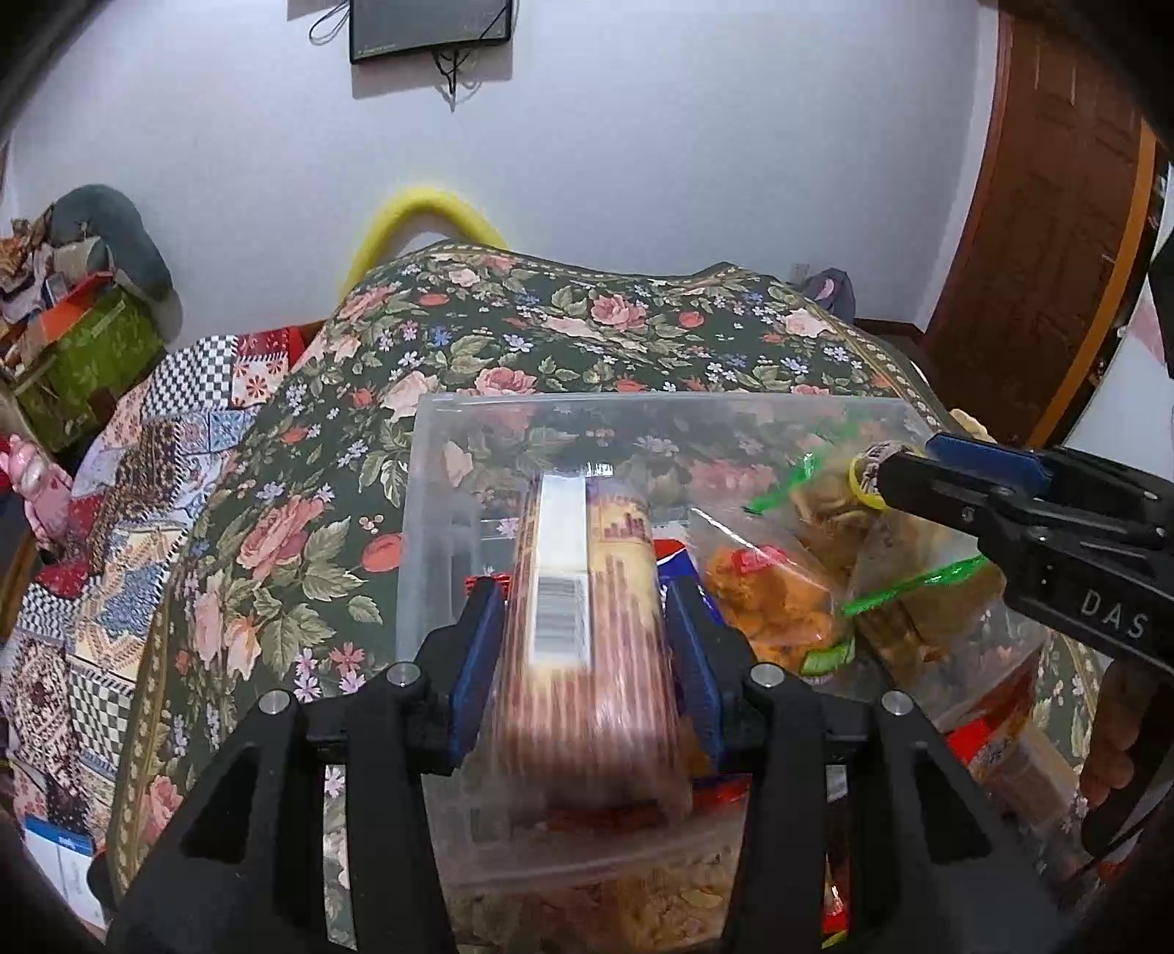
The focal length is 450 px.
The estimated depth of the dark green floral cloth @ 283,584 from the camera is 18 cm.
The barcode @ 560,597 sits 11 cm from the camera.
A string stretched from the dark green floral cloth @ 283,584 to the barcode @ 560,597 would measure 16 cm.
